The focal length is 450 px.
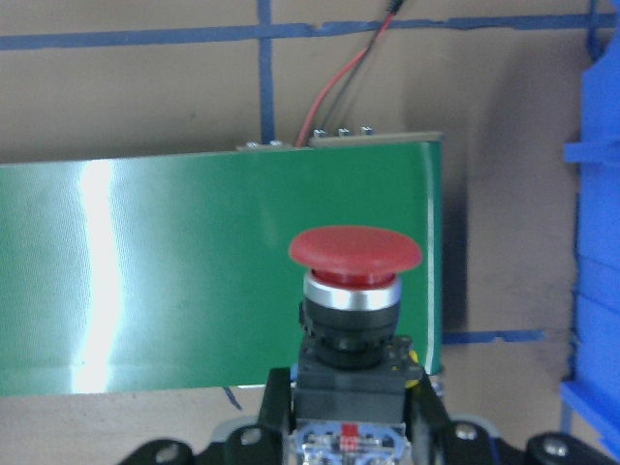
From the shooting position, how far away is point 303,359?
142mm

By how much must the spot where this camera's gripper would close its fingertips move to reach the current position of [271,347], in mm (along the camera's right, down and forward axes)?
(-38, 16, 130)

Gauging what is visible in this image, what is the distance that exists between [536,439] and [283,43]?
299 millimetres

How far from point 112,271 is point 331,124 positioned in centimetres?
18.3

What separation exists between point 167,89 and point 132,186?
9.8 cm

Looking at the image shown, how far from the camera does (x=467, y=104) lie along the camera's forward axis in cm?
33.5

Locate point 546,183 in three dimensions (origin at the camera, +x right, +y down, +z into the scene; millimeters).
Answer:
(179, -37, 343)

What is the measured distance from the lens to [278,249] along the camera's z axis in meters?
0.282

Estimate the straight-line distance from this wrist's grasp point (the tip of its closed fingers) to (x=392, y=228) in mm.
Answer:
140

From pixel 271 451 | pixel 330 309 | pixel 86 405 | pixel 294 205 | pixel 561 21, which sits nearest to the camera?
pixel 271 451

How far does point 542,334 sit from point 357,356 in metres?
0.284

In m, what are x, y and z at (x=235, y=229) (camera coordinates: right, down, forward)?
(-0.047, -0.002, 0.279)

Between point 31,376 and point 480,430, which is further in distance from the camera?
point 31,376

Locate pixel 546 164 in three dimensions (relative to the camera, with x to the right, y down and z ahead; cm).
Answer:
(17.8, -5.2, 34.1)

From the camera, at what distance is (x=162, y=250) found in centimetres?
28.1

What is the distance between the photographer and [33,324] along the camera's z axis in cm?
28.8

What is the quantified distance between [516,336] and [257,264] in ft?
0.734

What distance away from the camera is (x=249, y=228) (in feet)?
0.916

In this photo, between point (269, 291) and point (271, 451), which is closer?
point (271, 451)

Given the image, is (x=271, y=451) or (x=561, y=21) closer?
(x=271, y=451)

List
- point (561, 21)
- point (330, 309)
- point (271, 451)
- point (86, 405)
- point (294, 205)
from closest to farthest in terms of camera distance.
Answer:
point (271, 451) → point (330, 309) → point (294, 205) → point (561, 21) → point (86, 405)

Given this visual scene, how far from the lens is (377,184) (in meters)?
0.275

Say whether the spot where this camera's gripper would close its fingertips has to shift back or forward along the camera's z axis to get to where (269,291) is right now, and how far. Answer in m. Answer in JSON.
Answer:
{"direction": "forward", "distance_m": 0.125}

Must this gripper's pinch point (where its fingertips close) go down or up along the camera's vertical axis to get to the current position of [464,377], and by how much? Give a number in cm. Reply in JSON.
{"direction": "down", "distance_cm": 6.1}

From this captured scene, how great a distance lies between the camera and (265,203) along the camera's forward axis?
27.7cm

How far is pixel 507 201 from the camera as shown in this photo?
345mm

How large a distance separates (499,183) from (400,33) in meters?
0.134
